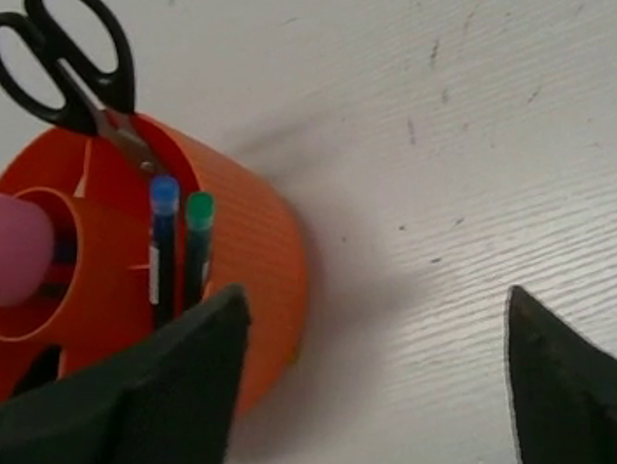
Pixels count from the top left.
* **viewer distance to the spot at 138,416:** 9.1 cm
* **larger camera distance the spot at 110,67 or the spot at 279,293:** the spot at 110,67
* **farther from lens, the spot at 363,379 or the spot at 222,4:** the spot at 222,4
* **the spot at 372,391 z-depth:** 32.8 cm
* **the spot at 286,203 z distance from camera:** 37.7 cm
